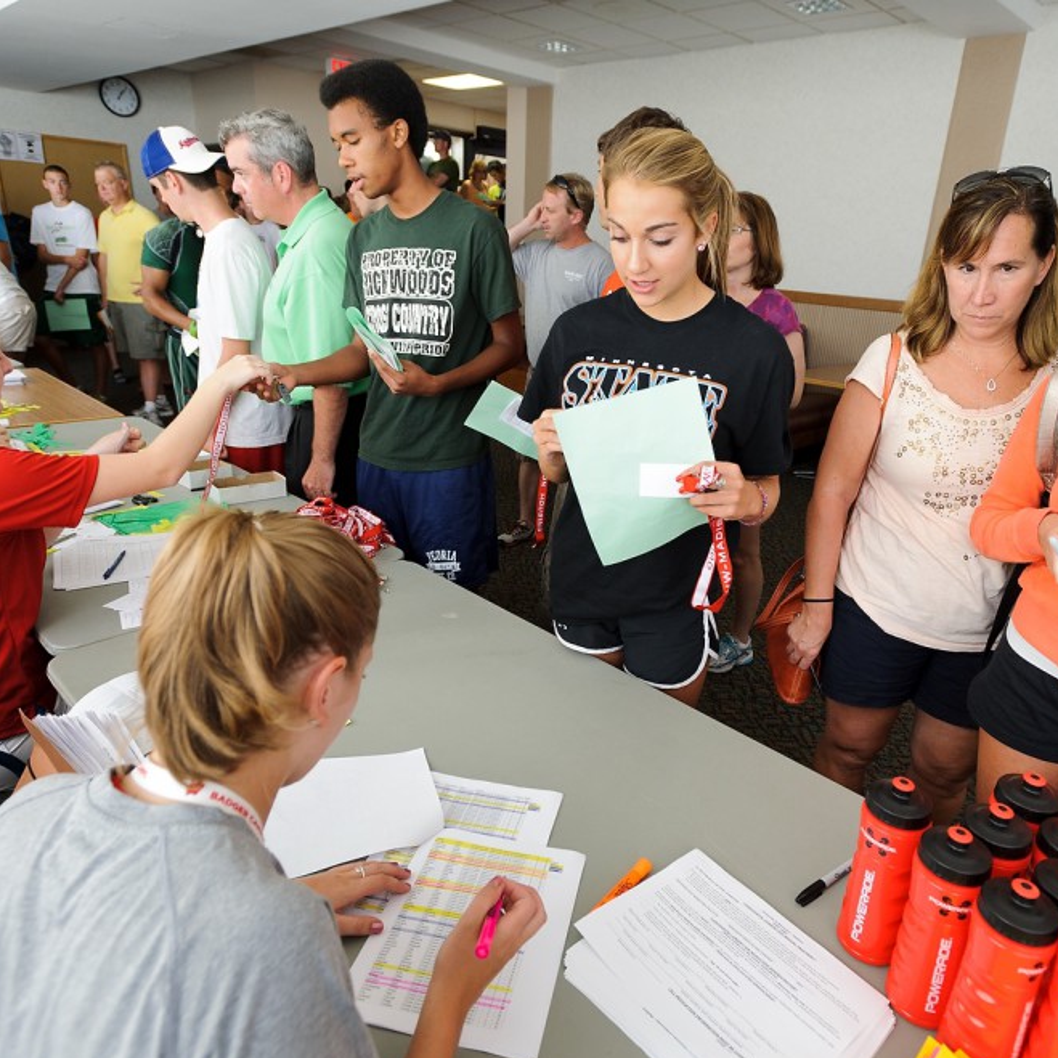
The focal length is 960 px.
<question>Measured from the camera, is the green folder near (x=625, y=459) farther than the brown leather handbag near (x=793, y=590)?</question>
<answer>No.</answer>
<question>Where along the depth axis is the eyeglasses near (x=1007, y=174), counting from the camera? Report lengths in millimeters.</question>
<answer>1376 mm.</answer>
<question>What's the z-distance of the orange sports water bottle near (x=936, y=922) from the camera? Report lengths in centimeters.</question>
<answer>88.3 cm.</answer>
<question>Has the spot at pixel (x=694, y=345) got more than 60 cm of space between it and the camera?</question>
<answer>Yes.</answer>
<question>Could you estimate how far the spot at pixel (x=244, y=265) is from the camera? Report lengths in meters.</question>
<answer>2.237 m.</answer>
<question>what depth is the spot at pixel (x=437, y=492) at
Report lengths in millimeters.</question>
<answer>2164 mm.</answer>
